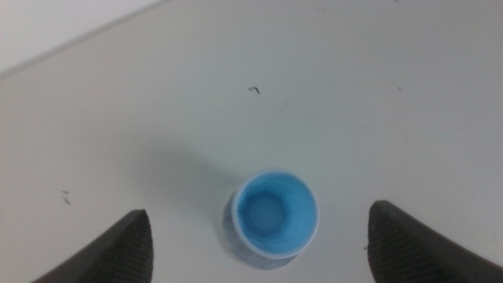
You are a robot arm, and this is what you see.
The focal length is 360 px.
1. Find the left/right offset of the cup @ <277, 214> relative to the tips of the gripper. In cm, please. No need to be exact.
2 centimeters right, approximately.
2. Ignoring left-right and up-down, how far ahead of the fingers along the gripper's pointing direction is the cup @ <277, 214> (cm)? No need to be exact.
Looks like 22 centimeters.
